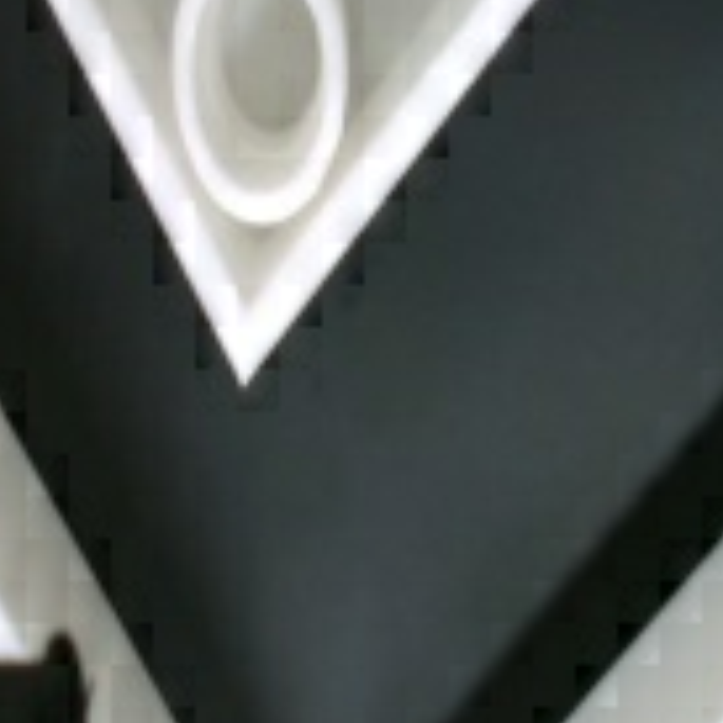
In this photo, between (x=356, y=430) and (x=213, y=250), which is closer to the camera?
(x=213, y=250)

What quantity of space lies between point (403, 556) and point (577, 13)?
84 millimetres

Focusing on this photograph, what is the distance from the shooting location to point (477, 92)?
18.6 cm

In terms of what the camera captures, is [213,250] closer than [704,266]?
Yes

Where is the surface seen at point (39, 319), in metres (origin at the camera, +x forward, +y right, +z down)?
(0.194, -0.074, -0.006)

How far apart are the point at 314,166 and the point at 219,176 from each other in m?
0.02

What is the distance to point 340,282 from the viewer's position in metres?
0.19

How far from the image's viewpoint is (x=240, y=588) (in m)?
0.21

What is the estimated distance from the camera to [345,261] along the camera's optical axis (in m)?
0.19

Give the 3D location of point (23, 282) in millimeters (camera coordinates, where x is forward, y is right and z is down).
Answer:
(192, -77, -10)

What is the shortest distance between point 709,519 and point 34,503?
16.2cm

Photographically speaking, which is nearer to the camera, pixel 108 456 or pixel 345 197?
pixel 345 197

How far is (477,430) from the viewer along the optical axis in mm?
202

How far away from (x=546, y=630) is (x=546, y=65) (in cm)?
8.1

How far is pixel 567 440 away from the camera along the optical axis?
0.20 m

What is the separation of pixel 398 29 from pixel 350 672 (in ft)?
0.30

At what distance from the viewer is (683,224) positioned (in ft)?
0.64

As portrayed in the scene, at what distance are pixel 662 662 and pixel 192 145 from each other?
134mm

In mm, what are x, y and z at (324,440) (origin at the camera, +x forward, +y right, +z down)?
(202, -9, 11)

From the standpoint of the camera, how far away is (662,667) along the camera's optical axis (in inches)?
8.13

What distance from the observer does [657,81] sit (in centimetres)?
18.7
